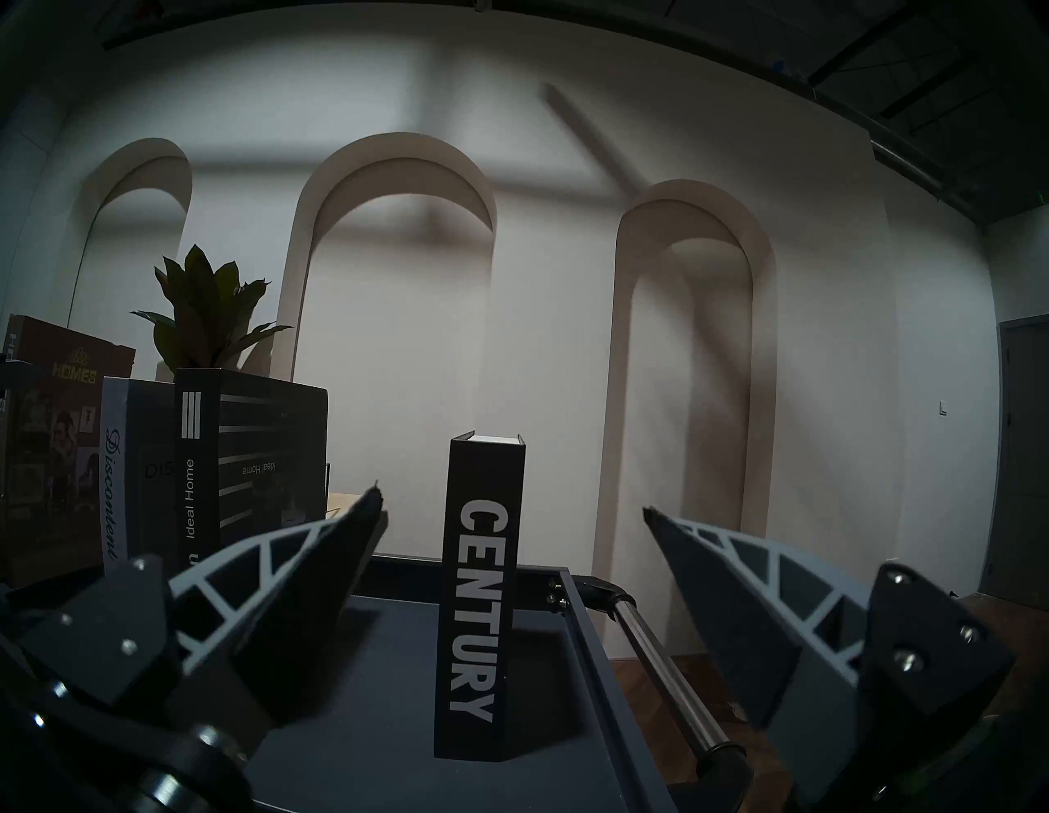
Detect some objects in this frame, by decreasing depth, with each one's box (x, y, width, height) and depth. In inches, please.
green potted plant: [132, 245, 159, 128]; 47.5 in
black book: [174, 368, 153, 201]; 10.4 in
black book: [434, 432, 91, 329]; 9.5 in
gray book: [99, 377, 79, 200]; 9.4 in

